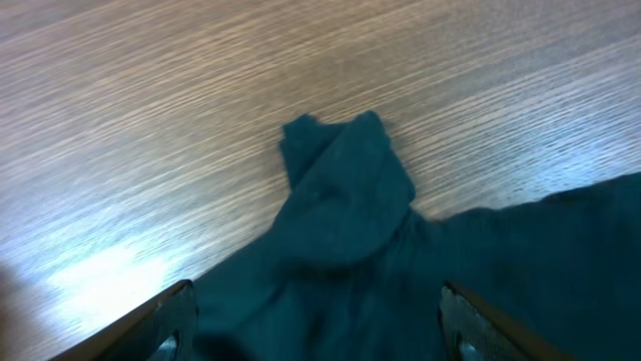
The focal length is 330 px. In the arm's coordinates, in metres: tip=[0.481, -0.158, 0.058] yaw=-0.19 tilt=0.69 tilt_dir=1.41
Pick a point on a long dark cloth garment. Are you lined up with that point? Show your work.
Long dark cloth garment: pixel (324, 294)
Spot straight below the gripper: (321, 282)
Error right in the picture: about 0.001 m
Error up in the picture: about -0.006 m
Picture right, in the arm's axes = (cos(yaw), sin(yaw)) = (cos(-0.19), sin(-0.19)) = (0.982, -0.189)
Picture up, in the arm's axes = (-sin(yaw), cos(yaw)) = (0.189, 0.982)
Move = error right * picture right + error up * picture up = 0.001 * (0.982, -0.189) + (-0.006) * (0.189, 0.982) = (0.000, -0.006) m
Target = tip + move = (0.481, -0.158) + (0.000, -0.006) = (0.481, -0.164) m
Distance to move = sqrt(0.000^2 + (-0.006)^2) = 0.006 m
Lined up (within 0.02 m)? 0.006 < 0.02, so yes
